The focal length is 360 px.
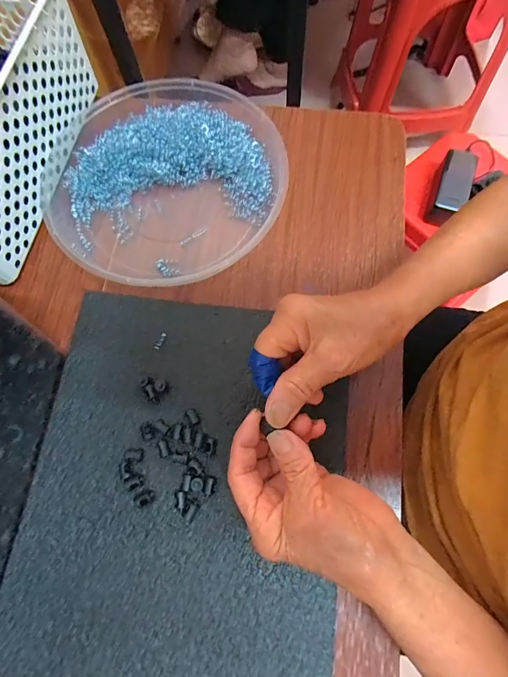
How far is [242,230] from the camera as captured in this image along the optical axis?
364 mm

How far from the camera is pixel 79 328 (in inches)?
12.99

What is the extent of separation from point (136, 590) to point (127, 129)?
16.47 inches

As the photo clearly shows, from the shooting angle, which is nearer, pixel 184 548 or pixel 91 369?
pixel 184 548

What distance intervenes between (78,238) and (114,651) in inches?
13.76

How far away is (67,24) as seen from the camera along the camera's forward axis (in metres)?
0.35

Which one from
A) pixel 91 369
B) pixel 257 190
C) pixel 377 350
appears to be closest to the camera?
pixel 377 350

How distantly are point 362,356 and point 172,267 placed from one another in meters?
0.21

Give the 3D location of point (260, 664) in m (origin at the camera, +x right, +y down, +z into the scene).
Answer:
(0.005, 0.226, 0.250)

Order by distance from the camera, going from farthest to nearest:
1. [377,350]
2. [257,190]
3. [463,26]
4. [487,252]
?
[463,26] > [257,190] > [487,252] > [377,350]

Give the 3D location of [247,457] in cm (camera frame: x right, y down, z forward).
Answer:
(-0.4, 7.9, 23.9)

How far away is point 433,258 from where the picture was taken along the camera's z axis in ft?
0.84

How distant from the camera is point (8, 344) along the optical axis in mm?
250

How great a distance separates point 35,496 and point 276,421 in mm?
215

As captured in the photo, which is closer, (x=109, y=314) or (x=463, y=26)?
(x=109, y=314)

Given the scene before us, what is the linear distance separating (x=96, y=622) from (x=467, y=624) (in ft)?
0.82

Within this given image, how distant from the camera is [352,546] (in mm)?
202

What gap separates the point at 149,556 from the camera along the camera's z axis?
27.5 cm

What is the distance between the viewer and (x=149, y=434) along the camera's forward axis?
0.968 feet

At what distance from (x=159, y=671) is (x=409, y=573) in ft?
0.61

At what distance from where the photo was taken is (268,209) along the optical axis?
366 mm

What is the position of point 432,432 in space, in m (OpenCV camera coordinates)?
(0.165, 0.087, 0.335)

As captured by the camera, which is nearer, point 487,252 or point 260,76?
point 487,252
